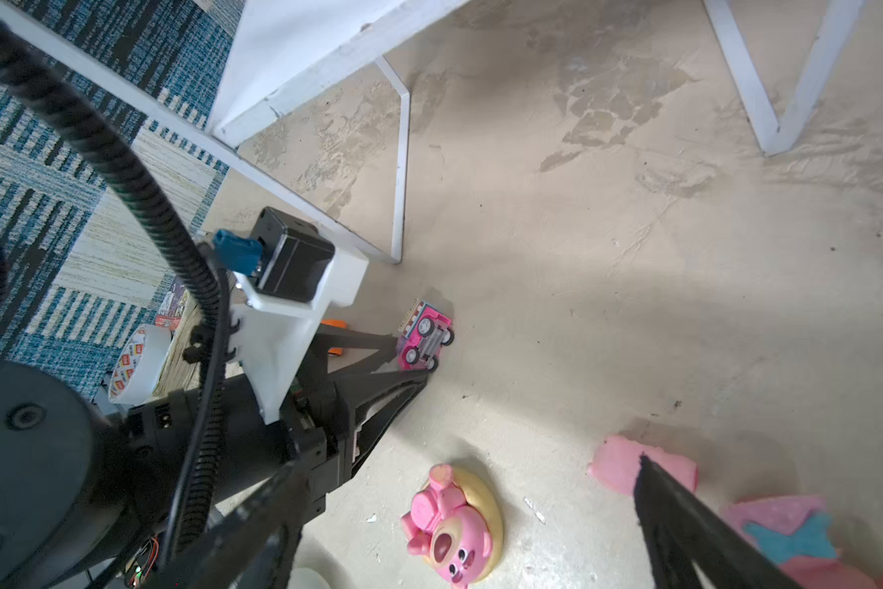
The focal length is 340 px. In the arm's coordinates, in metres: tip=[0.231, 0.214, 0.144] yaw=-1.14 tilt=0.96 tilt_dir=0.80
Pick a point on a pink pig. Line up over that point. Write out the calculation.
Pink pig: at (445, 529)
Where the gripper would land: (569, 464)
Gap right in the picture ≈ -0.064 m
Gap up in the picture ≈ -0.030 m
Picture right, in the arm's axes = (cos(yaw), sin(yaw)) = (cos(-1.14), sin(-1.14)) = (0.418, -0.909)
Picture up, in the arm's axes = (-sin(yaw), cos(yaw)) = (0.909, 0.418)
Move = gap right · picture right + gap up · picture up = -0.064 · (0.418, -0.909) + (-0.030) · (0.909, 0.418) = (-0.054, 0.046) m
New position = tip + move = (0.231, 0.214) + (-0.054, 0.046) = (0.177, 0.260) m
Length of the move = √((-0.054)² + 0.046²) = 0.071 m
Lined up before the move (within 0.02 m)? 0.071 ≥ 0.02, so no
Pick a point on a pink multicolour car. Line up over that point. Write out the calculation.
Pink multicolour car: at (425, 330)
Where the gripper would land: (569, 464)
Gap right in the picture ≈ -0.096 m
Gap up in the picture ≈ 0.088 m
Picture right, in the arm's axes = (cos(yaw), sin(yaw)) = (cos(-1.14), sin(-1.14)) = (0.418, -0.909)
Picture up, in the arm's axes = (-sin(yaw), cos(yaw)) = (0.909, 0.418)
Move = gap right · picture right + gap up · picture up = -0.096 · (0.418, -0.909) + 0.088 · (0.909, 0.418) = (0.040, 0.124) m
New position = tip + move = (0.231, 0.214) + (0.040, 0.124) = (0.271, 0.338) m
Length of the move = √(0.040² + 0.124²) = 0.130 m
Lined up before the move (within 0.02 m)? 0.130 ≥ 0.02, so no
